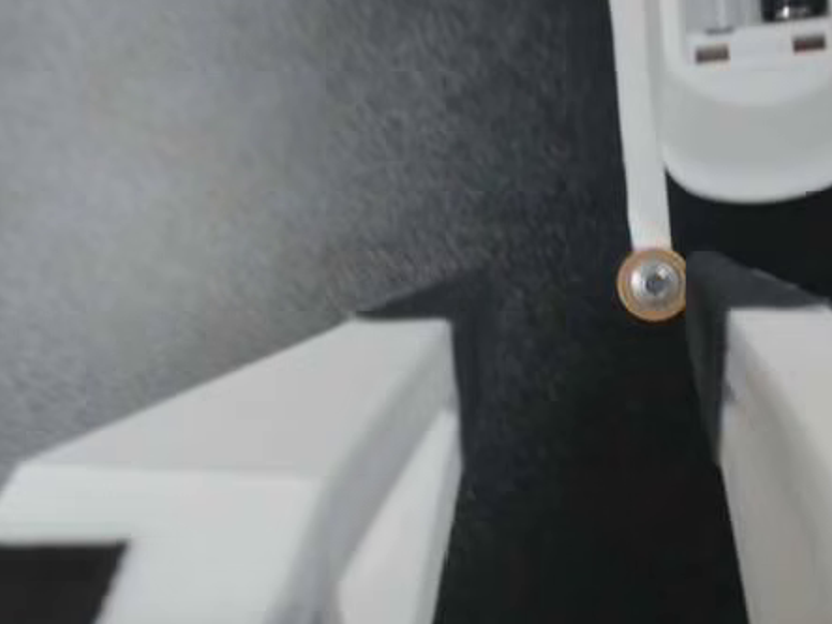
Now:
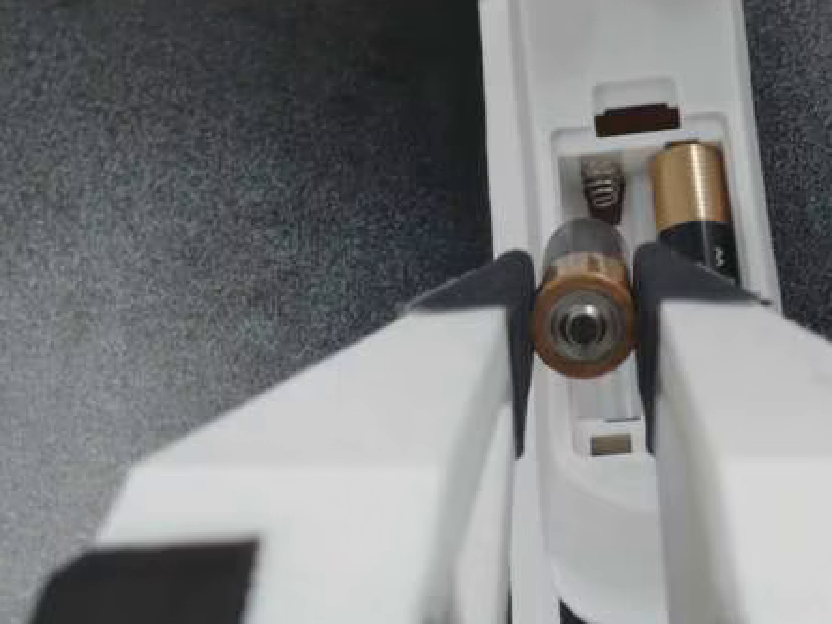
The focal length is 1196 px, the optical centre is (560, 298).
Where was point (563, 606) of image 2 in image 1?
[669, 178]
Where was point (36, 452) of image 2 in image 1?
[229, 66]
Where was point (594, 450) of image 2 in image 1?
[699, 57]
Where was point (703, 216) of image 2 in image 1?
out of view
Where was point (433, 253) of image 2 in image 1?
out of view
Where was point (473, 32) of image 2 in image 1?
out of view
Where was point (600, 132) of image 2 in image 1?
out of view
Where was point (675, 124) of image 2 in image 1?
out of view
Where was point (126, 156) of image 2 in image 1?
out of view
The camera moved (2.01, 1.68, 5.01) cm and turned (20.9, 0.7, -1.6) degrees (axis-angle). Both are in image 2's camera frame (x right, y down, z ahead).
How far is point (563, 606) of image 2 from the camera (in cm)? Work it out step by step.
Match in image 1: (669, 178)
Lens distortion: small
Corrected for the turn = (669, 178) rotated by (-20.9, -0.7, 1.6) degrees = (654, 625)
Shift in x = 654 − 563 = 91 px
Pixels from centre = 654 − 560 = 94 px
Depth = (focal length × move right − pixels from centre × move ahead) / shift = (1196 × 2.01 − 94 × 5.01) / 91 = (2403.96 − 470.94) / 91 = 1933.02 / 91 = 21.2 cm
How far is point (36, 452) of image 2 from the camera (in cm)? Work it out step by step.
Match in image 1: (229, 66)
Lens distortion: small
Corrected for the turn = (229, 66) rotated by (-20.9, -0.7, 1.6) degrees = (215, 498)
Shift in x = 215 − 36 = 179 px
Pixels from centre = 215 − 560 = -345 px
Depth = (focal length × move right − pixels from centre × move ahead) / shift = (1196 × 2.01 − (-345) × 5.01) / 179 = (2403.96 − (-1728.45)) / 179 = 4132.41 / 179 = 23.1 cm
